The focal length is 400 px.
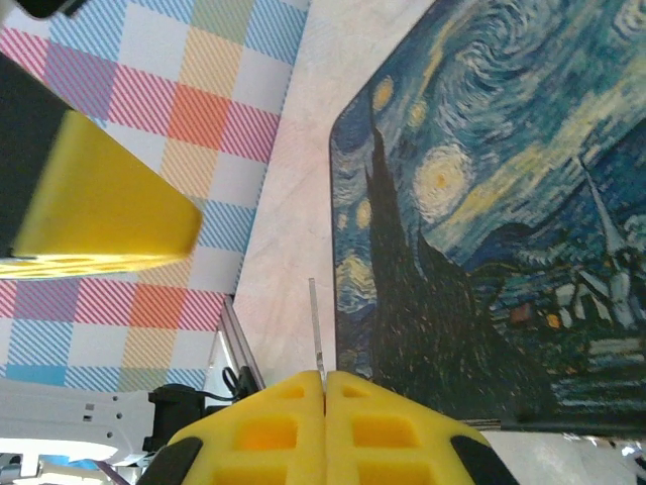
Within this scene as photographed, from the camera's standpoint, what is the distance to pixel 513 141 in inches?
4.99

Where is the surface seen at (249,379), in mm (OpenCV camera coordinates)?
(-96, 189, 553)

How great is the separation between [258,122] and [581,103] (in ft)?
2.091

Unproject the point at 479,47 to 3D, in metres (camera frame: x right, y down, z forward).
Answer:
(0.060, -0.073, 0.147)

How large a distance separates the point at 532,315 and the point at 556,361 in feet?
0.044

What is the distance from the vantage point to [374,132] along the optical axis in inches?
8.09

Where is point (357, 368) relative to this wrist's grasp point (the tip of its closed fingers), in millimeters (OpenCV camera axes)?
(17, 23, 91)

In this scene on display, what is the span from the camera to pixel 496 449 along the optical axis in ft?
0.681

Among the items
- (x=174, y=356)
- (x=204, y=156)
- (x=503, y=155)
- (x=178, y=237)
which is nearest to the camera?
(x=178, y=237)

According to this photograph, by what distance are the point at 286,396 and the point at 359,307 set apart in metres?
0.116

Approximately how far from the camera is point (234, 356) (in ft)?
2.140

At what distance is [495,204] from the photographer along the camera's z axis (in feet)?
0.424

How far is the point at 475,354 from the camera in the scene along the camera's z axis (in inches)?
4.97

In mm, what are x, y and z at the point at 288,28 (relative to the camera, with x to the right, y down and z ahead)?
(-51, -363, 665)

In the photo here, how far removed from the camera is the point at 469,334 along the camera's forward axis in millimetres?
130

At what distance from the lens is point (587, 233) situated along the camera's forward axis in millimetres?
101

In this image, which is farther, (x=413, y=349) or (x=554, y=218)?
(x=413, y=349)

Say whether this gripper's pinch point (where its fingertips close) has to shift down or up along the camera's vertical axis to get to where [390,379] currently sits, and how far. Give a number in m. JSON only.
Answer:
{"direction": "down", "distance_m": 0.021}

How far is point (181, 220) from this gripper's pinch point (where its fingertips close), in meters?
0.057

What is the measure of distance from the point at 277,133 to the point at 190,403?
41.7 centimetres

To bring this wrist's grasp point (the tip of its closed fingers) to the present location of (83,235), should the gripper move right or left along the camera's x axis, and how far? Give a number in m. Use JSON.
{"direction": "left", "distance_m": 0.053}

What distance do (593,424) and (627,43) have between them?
0.096m

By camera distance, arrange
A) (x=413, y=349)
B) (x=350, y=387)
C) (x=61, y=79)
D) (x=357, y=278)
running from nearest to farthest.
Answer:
(x=350, y=387)
(x=413, y=349)
(x=357, y=278)
(x=61, y=79)

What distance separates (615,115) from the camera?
3.93 inches

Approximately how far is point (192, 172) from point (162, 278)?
201mm

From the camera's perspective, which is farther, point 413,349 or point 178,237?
point 413,349

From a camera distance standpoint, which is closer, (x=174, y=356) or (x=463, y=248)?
(x=463, y=248)
